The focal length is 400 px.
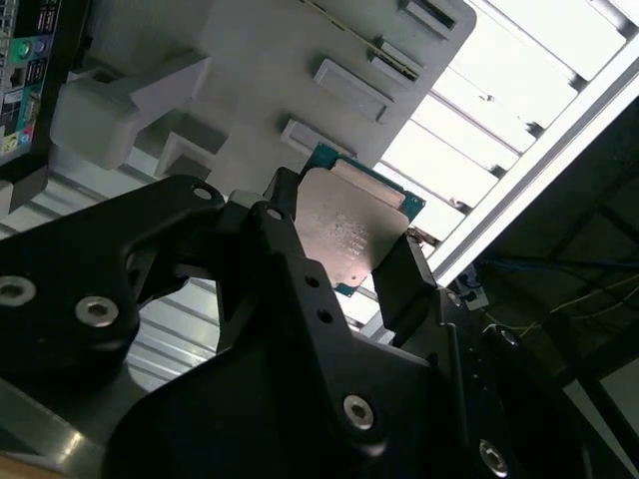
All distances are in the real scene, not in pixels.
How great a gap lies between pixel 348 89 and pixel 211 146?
0.104m

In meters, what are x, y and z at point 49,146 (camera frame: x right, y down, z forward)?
(-0.207, -0.070, 0.301)

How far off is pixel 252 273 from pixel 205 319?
34.3 cm

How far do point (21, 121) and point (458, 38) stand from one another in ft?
0.996

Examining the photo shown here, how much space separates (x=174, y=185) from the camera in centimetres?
10.0

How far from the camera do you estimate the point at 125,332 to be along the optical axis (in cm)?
6.0

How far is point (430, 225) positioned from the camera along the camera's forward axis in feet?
1.128

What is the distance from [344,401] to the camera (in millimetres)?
62

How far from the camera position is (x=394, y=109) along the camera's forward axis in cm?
28.2

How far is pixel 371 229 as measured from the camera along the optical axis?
0.144 meters

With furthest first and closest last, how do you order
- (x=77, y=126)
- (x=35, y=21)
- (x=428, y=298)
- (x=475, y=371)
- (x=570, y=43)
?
(x=570, y=43)
(x=35, y=21)
(x=77, y=126)
(x=428, y=298)
(x=475, y=371)

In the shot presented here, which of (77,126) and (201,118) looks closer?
(77,126)

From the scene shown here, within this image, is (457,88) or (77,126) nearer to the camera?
(77,126)

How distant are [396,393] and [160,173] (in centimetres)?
25.0

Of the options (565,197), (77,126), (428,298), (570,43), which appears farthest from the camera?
(565,197)

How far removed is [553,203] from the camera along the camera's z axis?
118.6 cm

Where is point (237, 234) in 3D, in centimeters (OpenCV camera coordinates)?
(-2.1, -0.1, 10.4)

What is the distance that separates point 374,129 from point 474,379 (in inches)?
9.27

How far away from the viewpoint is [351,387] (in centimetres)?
6.4

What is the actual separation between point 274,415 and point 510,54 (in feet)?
0.972

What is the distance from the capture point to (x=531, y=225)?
1.225 metres

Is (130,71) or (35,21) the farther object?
(130,71)

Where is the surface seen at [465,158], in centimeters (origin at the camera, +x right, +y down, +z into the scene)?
(11.7, -6.3, 31.1)
